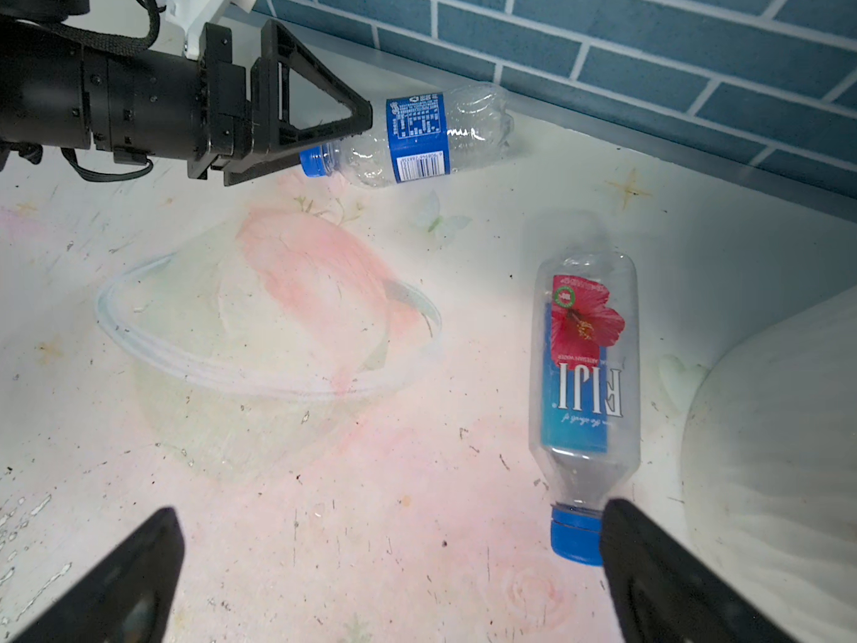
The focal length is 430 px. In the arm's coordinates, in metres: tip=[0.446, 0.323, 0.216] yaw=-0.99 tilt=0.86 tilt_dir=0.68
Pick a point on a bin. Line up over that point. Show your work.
Bin: pixel (818, 442)
Where the gripper would land: (417, 489)
Gap right in the image ≈ 0.163 m
Gap up in the image ≈ 0.019 m
Image right, in the arm's axes = (cos(yaw), sin(yaw)) = (cos(-0.99), sin(-0.99)) = (0.549, -0.836)
Image up, in the arm's axes = (-sin(yaw), cos(yaw)) = (0.836, 0.549)
Move = gap right × image right + gap up × image up = 0.163 × (0.549, -0.836) + 0.019 × (0.836, 0.549) = (0.105, -0.126) m
Target = tip + move = (0.446, 0.323) + (0.105, -0.126) = (0.551, 0.197) m
Distance to move = √(0.105² + (-0.126)²) = 0.164 m
Lined up already (within 0.02 m)? 0.164 ≥ 0.02, so no
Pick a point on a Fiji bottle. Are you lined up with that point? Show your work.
Fiji bottle: pixel (582, 371)
Where the gripper would land: (417, 489)
Gap right in the image ≈ 0.096 m
Gap up in the image ≈ 0.058 m
Image right, in the arm's axes = (cos(yaw), sin(yaw)) = (cos(-0.99), sin(-0.99)) = (0.549, -0.836)
Image up, in the arm's axes = (-sin(yaw), cos(yaw)) = (0.836, 0.549)
Move = gap right × image right + gap up × image up = 0.096 × (0.549, -0.836) + 0.058 × (0.836, 0.549) = (0.101, -0.048) m
Target = tip + move = (0.446, 0.323) + (0.101, -0.048) = (0.547, 0.275) m
Distance to move = √(0.101² + (-0.048)²) = 0.112 m
Lined up (within 0.02 m)? 0.112 ≥ 0.02, so no
